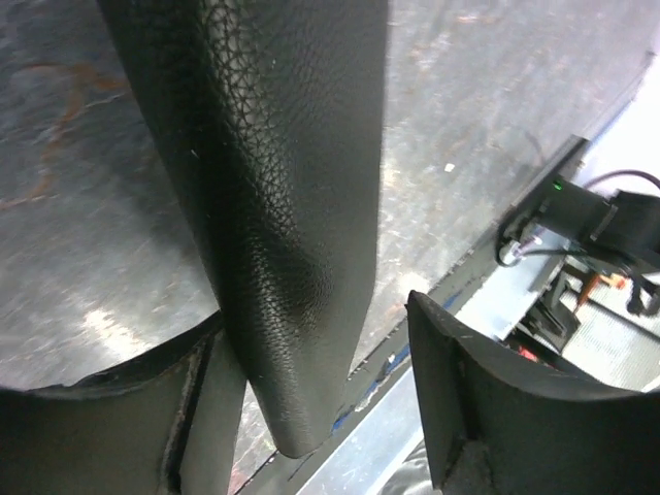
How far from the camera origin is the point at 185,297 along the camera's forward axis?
17.6 centimetres

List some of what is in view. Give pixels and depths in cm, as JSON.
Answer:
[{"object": "case", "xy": [277, 155], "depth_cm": 8.2}]

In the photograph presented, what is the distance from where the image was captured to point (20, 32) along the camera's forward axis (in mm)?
95

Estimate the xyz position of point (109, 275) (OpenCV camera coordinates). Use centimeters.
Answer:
(-8.2, 1.0, 14.5)

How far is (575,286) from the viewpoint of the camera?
3.433 m

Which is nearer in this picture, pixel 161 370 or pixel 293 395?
pixel 161 370

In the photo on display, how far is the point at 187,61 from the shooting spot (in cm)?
6.3

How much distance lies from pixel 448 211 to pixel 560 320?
355.9cm

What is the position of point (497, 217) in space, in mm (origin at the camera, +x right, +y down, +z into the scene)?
(177, -35, 443)

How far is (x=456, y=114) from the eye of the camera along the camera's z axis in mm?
263

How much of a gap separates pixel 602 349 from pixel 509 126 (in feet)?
14.875

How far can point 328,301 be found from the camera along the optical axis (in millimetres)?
129

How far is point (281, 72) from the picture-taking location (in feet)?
0.245

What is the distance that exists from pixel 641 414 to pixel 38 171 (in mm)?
140

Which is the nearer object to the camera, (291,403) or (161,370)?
(161,370)

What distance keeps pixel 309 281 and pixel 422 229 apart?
219mm

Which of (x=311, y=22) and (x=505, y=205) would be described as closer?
(x=311, y=22)

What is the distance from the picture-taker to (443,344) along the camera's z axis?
95 millimetres
